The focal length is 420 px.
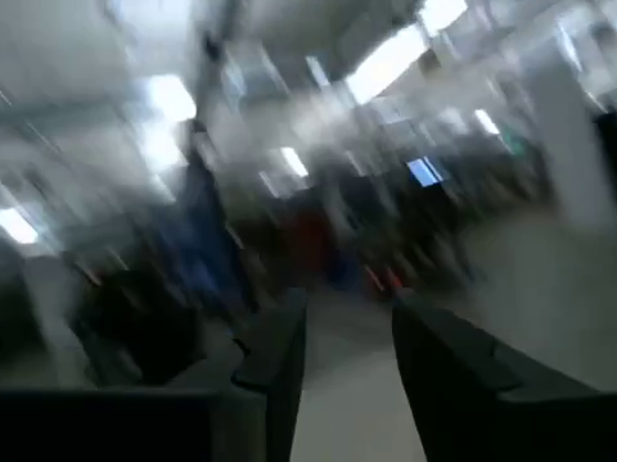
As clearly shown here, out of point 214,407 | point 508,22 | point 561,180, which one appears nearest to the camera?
point 214,407

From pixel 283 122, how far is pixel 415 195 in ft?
3.737

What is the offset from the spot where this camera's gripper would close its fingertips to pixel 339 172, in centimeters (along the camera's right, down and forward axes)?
(22.8, -46.2, 305.4)

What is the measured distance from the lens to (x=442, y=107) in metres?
3.008

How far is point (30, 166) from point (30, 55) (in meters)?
0.949

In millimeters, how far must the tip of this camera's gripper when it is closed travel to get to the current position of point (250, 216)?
3085

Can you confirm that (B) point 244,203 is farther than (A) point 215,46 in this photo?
Yes

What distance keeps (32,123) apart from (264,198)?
5.331 feet

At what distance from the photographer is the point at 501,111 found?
2930 mm

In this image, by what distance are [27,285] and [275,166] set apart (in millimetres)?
1985

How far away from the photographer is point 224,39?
2.652 m

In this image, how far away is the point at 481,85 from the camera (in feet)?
9.692

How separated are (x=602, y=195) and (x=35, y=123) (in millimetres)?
3539

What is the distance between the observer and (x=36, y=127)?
2.791 meters

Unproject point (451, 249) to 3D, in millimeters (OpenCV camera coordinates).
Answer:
(990, 129, 2872)

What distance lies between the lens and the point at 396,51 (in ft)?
9.834

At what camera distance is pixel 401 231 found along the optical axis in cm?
299.3

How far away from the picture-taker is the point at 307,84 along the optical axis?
3163 millimetres

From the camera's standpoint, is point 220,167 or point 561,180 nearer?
point 561,180

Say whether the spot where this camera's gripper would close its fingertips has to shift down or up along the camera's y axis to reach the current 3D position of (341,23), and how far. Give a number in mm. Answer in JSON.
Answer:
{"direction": "up", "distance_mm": 1421}

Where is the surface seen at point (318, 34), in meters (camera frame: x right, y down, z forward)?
(0.066, -1.342, 2.832)

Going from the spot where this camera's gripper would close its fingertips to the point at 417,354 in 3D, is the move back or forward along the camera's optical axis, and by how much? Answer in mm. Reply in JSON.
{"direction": "back", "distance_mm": 23}

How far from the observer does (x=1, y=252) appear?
2.998 meters

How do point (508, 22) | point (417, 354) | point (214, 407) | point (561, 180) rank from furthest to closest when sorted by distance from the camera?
point (508, 22) → point (561, 180) → point (417, 354) → point (214, 407)

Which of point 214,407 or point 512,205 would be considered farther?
point 512,205

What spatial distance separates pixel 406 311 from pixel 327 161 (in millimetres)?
3116

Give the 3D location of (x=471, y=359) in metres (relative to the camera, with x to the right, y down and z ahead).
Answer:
(0.026, 0.021, 0.067)
